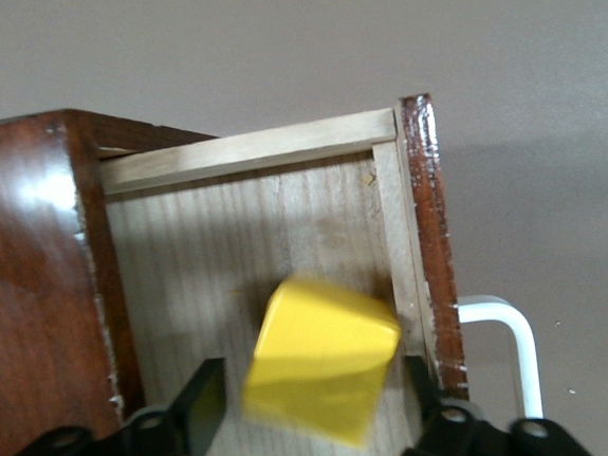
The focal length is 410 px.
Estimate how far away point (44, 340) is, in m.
0.12
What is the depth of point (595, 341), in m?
0.30
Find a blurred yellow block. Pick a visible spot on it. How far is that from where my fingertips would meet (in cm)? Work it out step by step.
Where the fingertips would meet: at (314, 372), depth ~ 16.4 cm
Blurred yellow block: at (319, 357), depth ~ 14.0 cm
Forward = object depth - fingertip depth = 14.0 - 16.4 = -2.4 cm
Right of the fingertips ~ 0.4 cm
Down from the fingertips ~ -1.4 cm
Distance = sqrt(forward**2 + right**2 + down**2) = sqrt((-2.4)**2 + 0.4**2 + (-1.4)**2) = 2.8 cm
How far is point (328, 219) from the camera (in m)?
0.17
